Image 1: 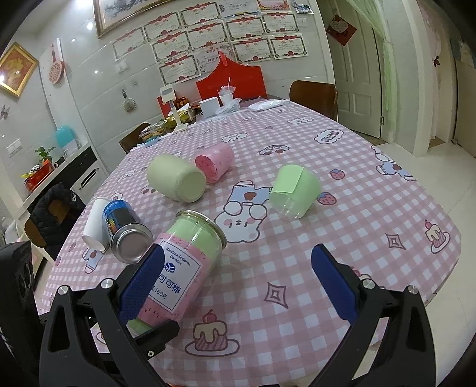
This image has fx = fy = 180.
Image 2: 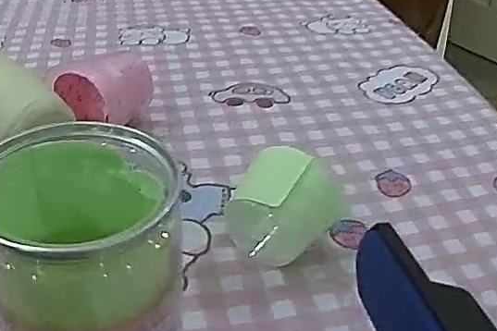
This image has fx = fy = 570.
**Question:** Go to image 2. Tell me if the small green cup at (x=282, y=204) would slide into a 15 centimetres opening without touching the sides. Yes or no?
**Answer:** yes

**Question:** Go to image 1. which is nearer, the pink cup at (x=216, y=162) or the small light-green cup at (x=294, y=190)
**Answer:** the small light-green cup

